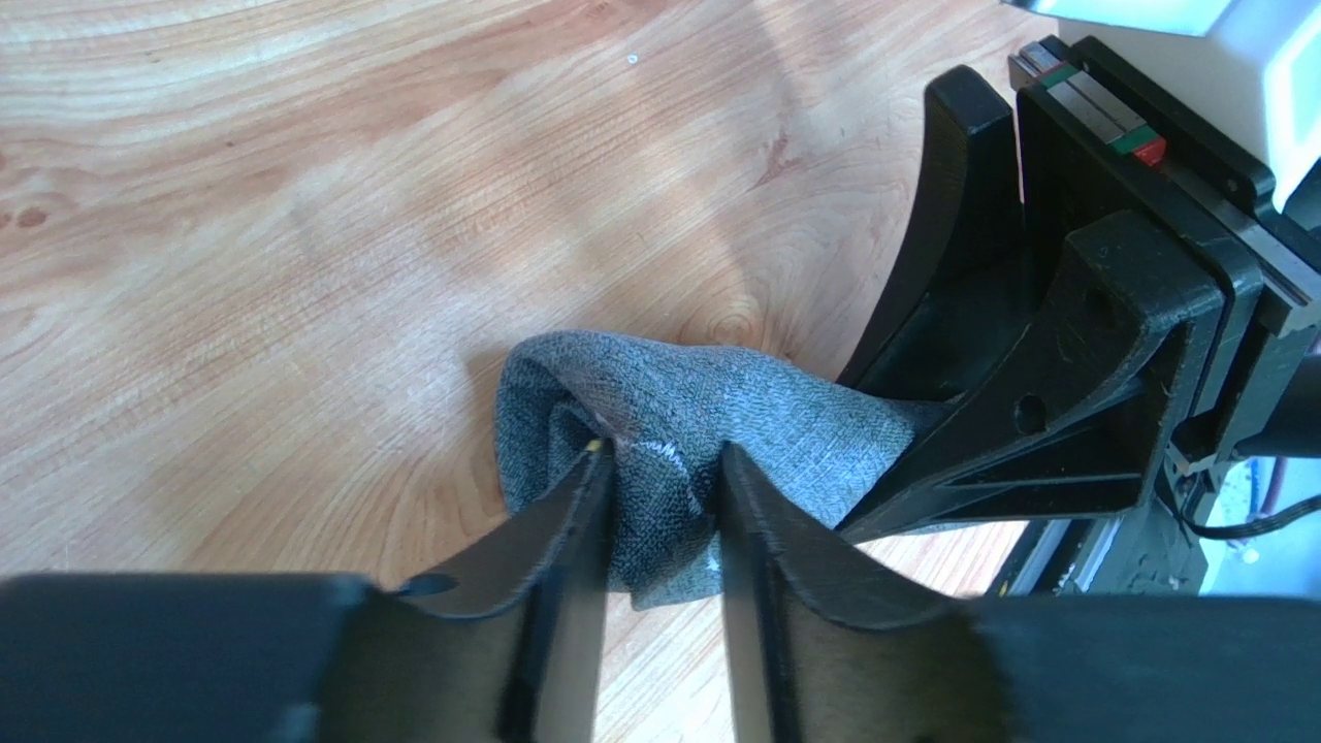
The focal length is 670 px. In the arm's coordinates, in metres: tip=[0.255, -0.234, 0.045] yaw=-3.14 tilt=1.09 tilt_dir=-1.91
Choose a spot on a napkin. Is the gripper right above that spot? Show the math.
Napkin: pixel (699, 418)
Going straight down, the gripper lands at: (666, 463)
Offset right in the picture: about 0.001 m
Offset up in the picture: about 0.009 m
Picture right, in the arm's axes = (cos(yaw), sin(yaw)) = (cos(-3.14), sin(-3.14)) = (-1.000, -0.002)
Picture up, in the arm's axes = (-sin(yaw), cos(yaw)) = (0.002, -1.000)
Move = offset right * picture right + offset up * picture up = 0.001 * (-1.000, -0.002) + 0.009 * (0.002, -1.000) = (-0.001, -0.009) m
Goal = tip + move = (0.255, -0.234) + (-0.001, -0.009) = (0.254, -0.243) m
Length of the move = sqrt((-0.001)^2 + (-0.009)^2) = 0.009 m
Lined up (within 0.02 m)? 0.009 < 0.02, so yes
